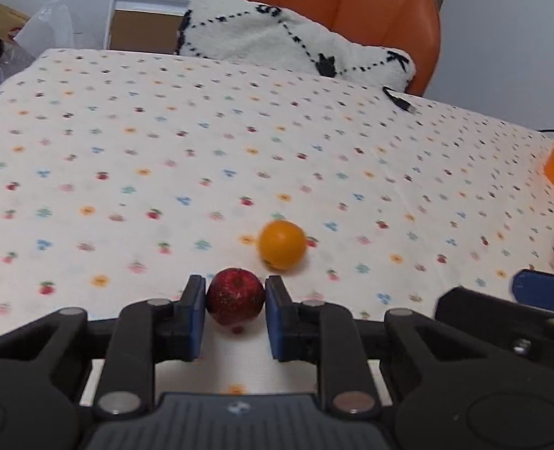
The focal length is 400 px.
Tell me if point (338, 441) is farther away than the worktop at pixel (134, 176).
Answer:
nope
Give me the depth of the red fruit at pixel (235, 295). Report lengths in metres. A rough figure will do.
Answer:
0.15
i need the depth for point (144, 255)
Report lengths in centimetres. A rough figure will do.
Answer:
19
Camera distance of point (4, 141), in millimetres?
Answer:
226
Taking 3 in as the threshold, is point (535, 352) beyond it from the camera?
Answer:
yep
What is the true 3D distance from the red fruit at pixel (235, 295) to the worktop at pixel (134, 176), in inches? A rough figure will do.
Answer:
5
